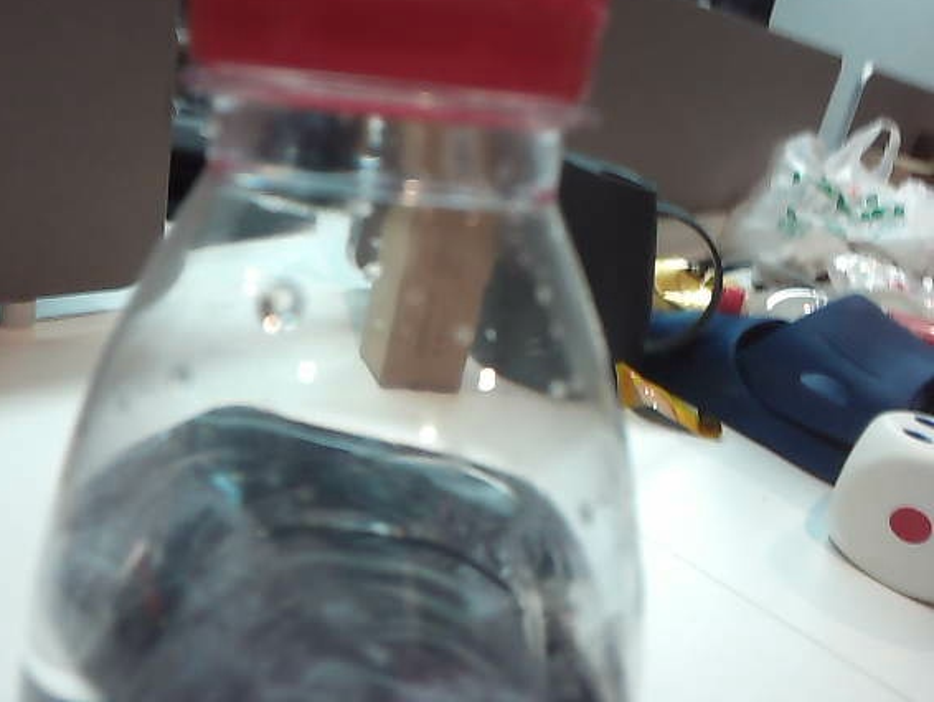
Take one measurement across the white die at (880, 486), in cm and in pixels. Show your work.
Actual span: about 9.4 cm
Opposite edges: (880, 415), (880, 582)
Span in the image = 582 - 415 = 167 px
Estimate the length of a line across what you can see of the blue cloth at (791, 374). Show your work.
Actual span: about 11.7 cm
Opposite edges: (753, 439), (835, 300)
Span in the image = sqrt((835 - 753)^2 + (439 - 300)^2) = 161 px
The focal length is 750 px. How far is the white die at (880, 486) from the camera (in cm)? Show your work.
Depth = focal length * actual span / span in the image = 750 * 9.4 / 167 = 42.2 cm
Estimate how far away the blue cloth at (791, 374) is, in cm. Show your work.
Depth = focal length * actual span / span in the image = 750 * 11.7 / 161 = 54.5 cm
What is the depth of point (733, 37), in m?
1.011
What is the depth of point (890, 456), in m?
0.417
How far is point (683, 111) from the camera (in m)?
0.996
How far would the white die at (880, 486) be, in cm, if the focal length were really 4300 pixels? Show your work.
Depth = focal length * actual span / span in the image = 4300 * 9.4 / 167 = 242.0 cm
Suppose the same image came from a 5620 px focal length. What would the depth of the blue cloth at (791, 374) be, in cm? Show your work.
Depth = focal length * actual span / span in the image = 5620 * 11.7 / 161 = 408.4 cm
